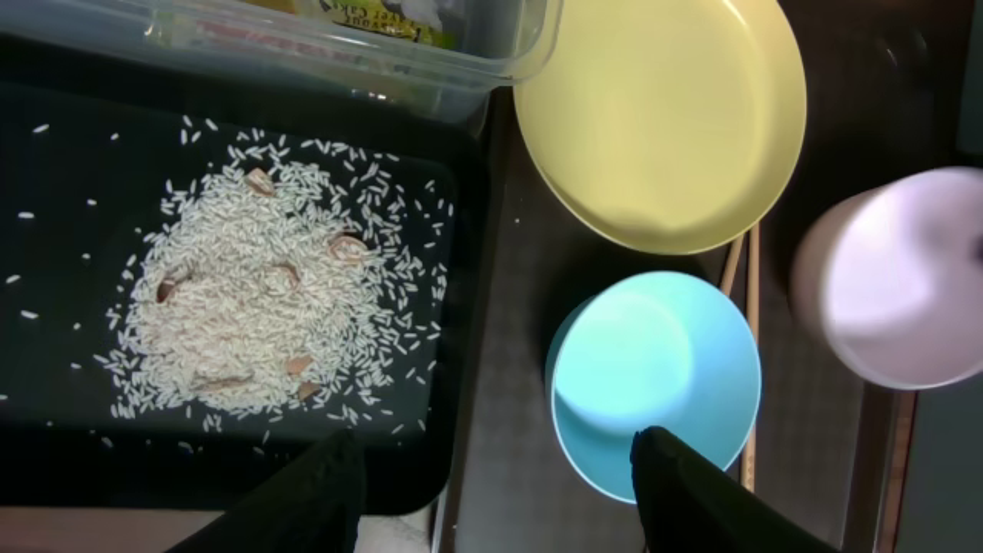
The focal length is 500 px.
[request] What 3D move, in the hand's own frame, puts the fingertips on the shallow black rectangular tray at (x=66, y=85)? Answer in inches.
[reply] Left by 8 in / up by 2 in / forward by 7 in
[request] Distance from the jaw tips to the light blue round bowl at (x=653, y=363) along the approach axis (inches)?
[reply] 7 in
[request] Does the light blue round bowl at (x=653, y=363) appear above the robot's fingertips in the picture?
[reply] Yep
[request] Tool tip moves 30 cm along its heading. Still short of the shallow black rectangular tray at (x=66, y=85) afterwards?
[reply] Nope
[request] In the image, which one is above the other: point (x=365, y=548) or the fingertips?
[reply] The fingertips
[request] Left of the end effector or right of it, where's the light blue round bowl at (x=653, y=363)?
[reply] Right
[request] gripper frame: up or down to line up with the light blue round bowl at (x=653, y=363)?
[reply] Down
